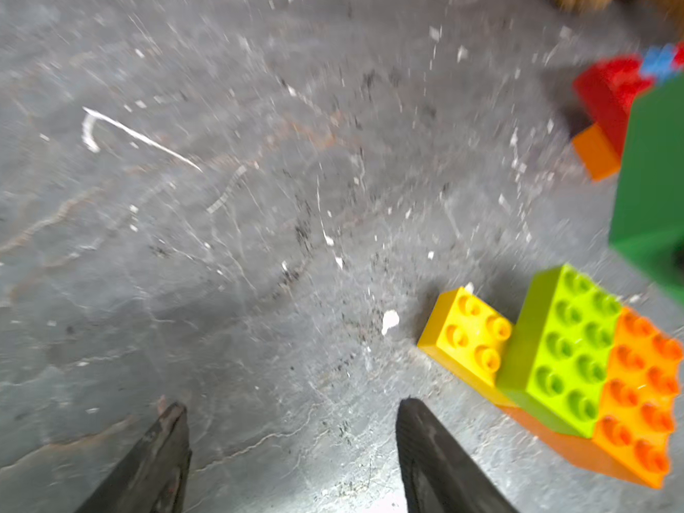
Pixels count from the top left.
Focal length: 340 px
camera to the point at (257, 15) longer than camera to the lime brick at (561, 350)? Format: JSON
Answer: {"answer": true}
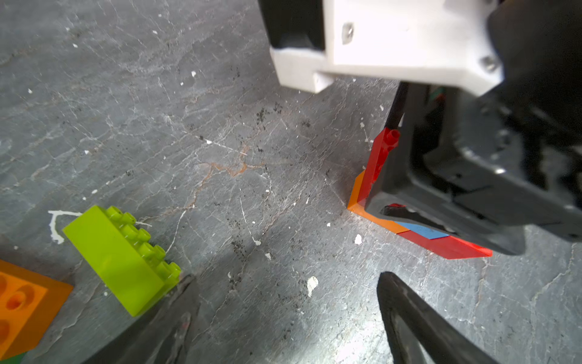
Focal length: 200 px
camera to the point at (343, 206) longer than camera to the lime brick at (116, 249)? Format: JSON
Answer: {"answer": true}
